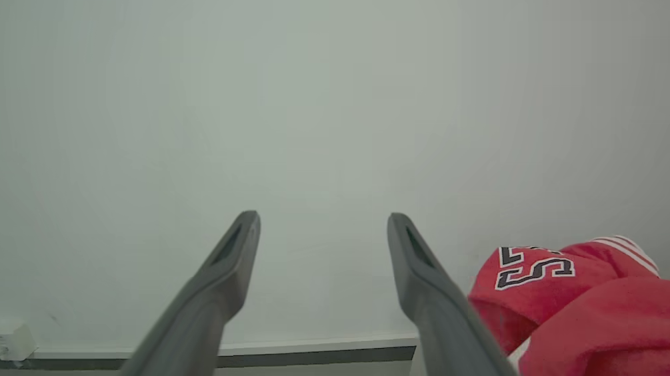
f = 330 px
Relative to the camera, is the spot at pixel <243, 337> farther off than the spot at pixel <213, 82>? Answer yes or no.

yes

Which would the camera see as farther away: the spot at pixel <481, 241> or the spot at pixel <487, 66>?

spot at pixel <481, 241>

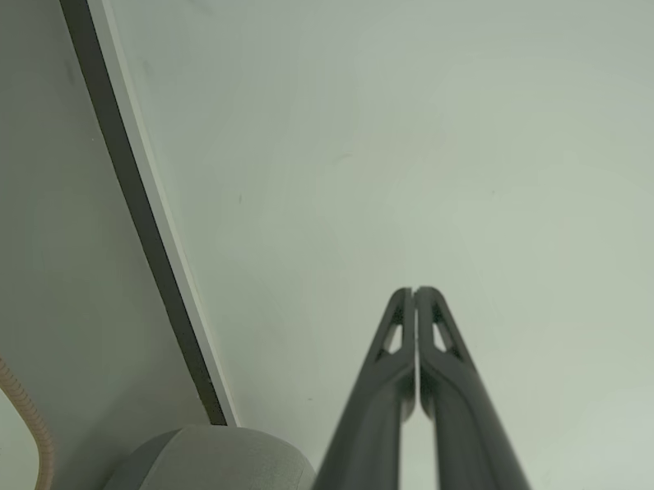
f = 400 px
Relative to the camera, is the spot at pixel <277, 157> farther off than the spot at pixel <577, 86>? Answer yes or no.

yes

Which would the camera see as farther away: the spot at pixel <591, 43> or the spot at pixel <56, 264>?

spot at pixel <56, 264>

